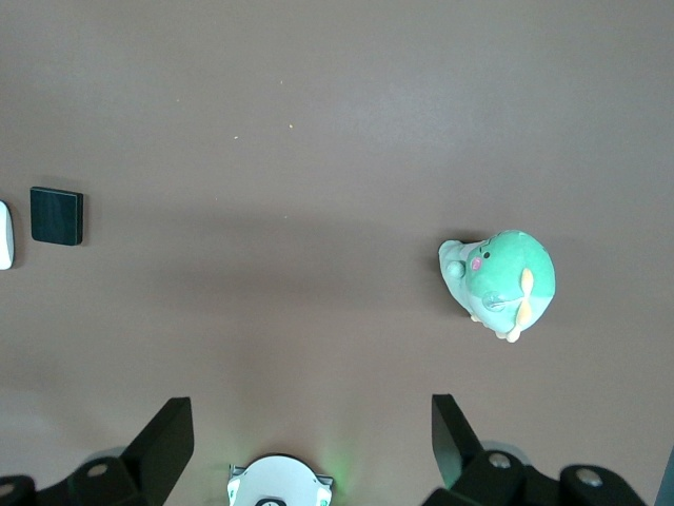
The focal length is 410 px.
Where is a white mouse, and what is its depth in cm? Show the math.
Position in the image: (5, 218)
Edge pixels: (6, 206), (6, 269)
Size in pixels = 269 - 206 = 63 px
True size: about 10.1 cm
Distance from the camera = focal length * true size / size in pixels = 410 * 10.1 / 63 = 65.7 cm
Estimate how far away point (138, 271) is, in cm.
65.5
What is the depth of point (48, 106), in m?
0.60
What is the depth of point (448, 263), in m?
0.57
